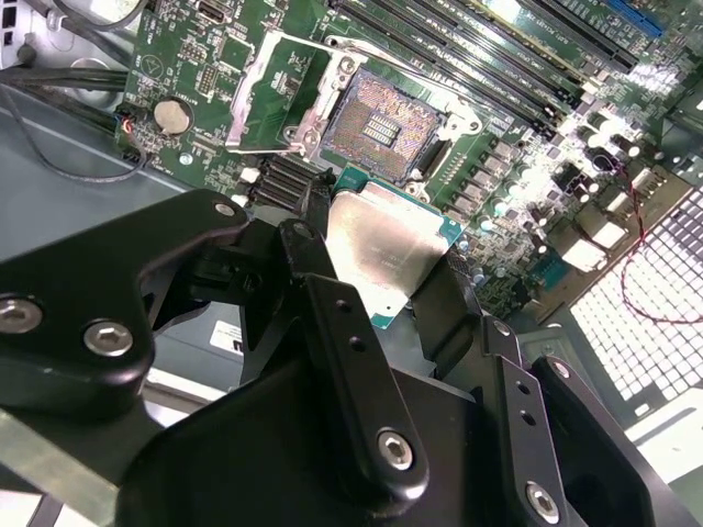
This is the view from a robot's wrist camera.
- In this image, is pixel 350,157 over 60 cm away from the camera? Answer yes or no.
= No
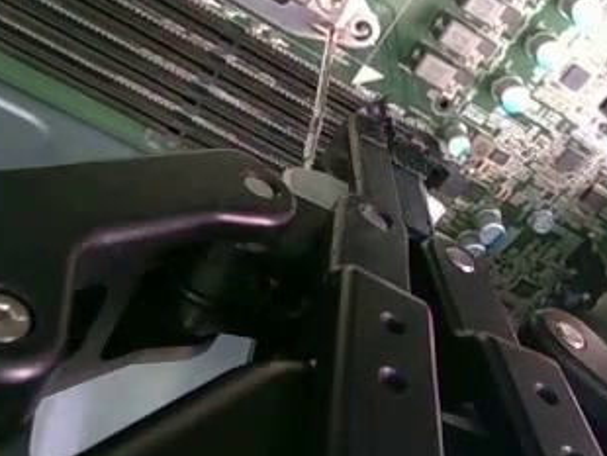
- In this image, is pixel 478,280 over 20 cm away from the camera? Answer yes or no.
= No
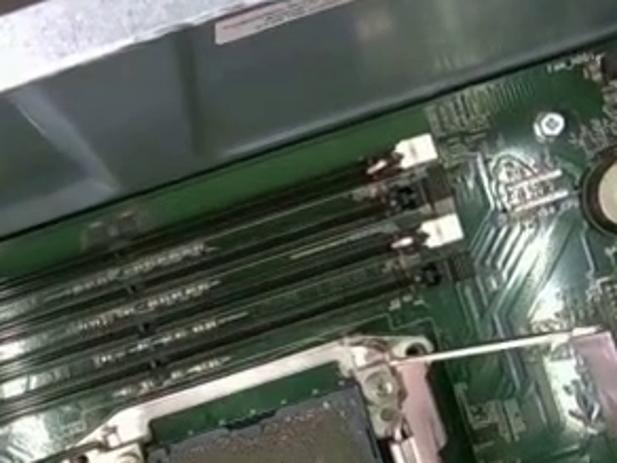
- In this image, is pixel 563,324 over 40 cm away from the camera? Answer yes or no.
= No
